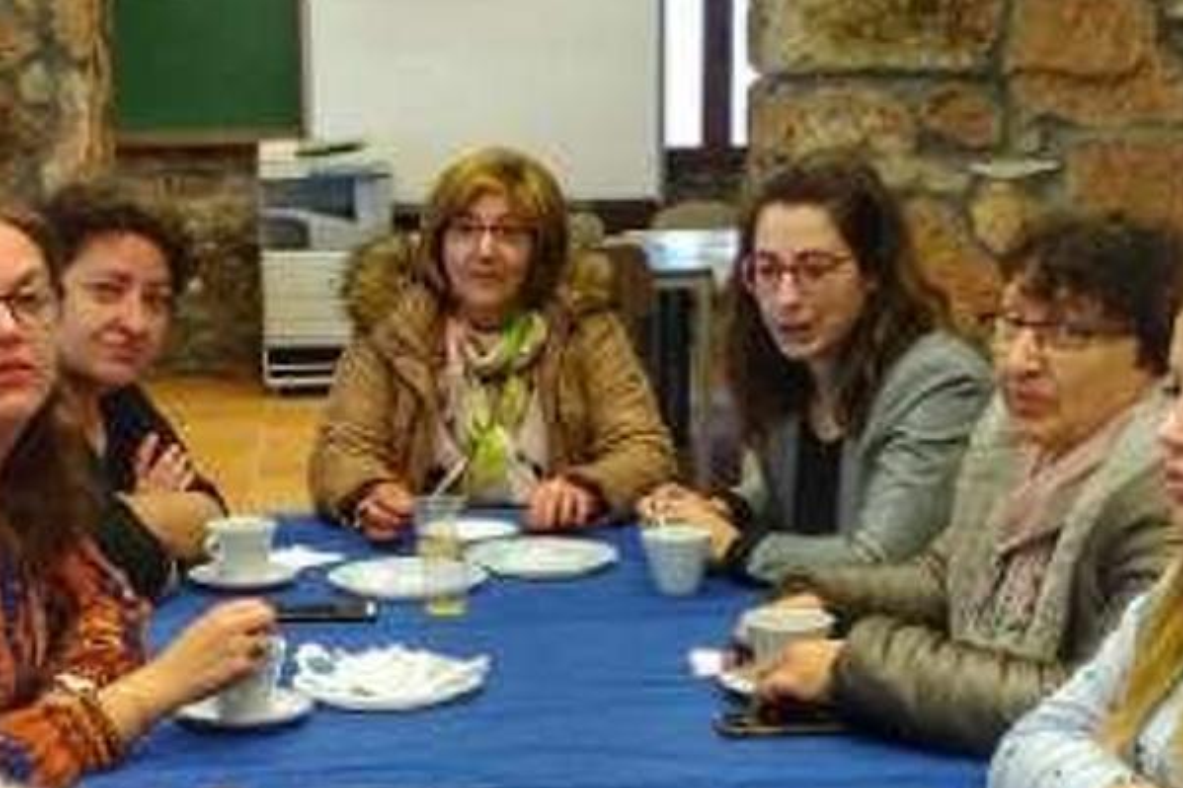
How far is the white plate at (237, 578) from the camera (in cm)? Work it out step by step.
Endpoints: (187, 578), (301, 576)
True size ≈ 16.1 cm
Size in the image = √((301 − 187)² + (578 − 576)²) = 114 px
Focal length ≈ 2320 px
Depth = focal length × true size ÷ size in the image = 2320 × 16.1 ÷ 114 = 327.6 cm
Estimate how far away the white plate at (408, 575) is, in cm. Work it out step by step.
Endpoints: (327, 577), (488, 577)
True size ≈ 21.9 cm
Size in the image = 488 − 327 = 161 px
Depth = focal length × true size ÷ size in the image = 2320 × 21.9 ÷ 161 = 315.6 cm
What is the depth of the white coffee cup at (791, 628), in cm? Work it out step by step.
Endpoints: (744, 651), (829, 612)
True size ≈ 10.2 cm
Size in the image = √((829 − 744)² + (651 − 612)²) = 94 px
Depth = focal length × true size ÷ size in the image = 2320 × 10.2 ÷ 94 = 251.7 cm
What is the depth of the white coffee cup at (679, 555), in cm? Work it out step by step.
Endpoints: (675, 523), (675, 597)
True size ≈ 10.0 cm
Size in the image = 597 − 523 = 74 px
Depth = focal length × true size ÷ size in the image = 2320 × 10.0 ÷ 74 = 313.5 cm
